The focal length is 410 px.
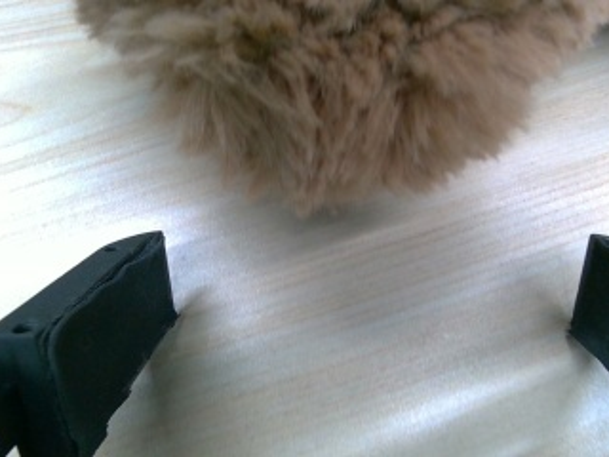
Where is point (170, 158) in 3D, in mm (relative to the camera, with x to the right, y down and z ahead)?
(-38, -20, 122)

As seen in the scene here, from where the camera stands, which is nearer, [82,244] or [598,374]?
[598,374]

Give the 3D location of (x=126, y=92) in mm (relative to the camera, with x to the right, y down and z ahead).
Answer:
(-56, -43, 135)

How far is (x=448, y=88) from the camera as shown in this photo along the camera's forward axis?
5.2 cm

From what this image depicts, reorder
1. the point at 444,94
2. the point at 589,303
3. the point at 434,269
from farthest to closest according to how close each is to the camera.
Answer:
the point at 434,269 → the point at 589,303 → the point at 444,94

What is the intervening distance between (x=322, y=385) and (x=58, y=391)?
2.00 inches

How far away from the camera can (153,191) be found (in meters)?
0.117

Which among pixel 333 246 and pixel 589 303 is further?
pixel 333 246

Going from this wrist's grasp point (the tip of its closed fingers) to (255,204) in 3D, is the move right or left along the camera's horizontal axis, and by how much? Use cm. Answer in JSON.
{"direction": "left", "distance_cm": 3.1}

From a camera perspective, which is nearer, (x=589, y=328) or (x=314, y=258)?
(x=589, y=328)

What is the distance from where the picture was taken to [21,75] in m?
0.141

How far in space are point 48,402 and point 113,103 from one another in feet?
0.324

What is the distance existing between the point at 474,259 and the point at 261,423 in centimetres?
6.3

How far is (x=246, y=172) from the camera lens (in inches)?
2.50

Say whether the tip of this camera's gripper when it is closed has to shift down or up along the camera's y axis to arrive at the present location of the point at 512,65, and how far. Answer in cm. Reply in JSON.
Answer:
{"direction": "up", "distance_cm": 3.0}

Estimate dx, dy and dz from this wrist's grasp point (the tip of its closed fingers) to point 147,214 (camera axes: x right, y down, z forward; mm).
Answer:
(-60, -11, 2)

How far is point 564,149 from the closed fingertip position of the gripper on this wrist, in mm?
65

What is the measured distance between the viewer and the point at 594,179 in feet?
0.356

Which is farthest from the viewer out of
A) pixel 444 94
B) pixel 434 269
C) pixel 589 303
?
pixel 434 269

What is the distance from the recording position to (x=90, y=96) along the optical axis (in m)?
0.135

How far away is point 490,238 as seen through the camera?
0.339 feet

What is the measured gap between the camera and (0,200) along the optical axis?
0.392ft

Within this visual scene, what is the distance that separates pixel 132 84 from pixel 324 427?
0.117 metres

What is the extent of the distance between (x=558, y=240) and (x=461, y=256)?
0.026 m

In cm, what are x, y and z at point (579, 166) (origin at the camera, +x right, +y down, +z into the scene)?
(7.8, -1.8, 11.1)

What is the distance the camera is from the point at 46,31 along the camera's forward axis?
15.0cm

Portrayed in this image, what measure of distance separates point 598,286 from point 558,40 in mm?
45
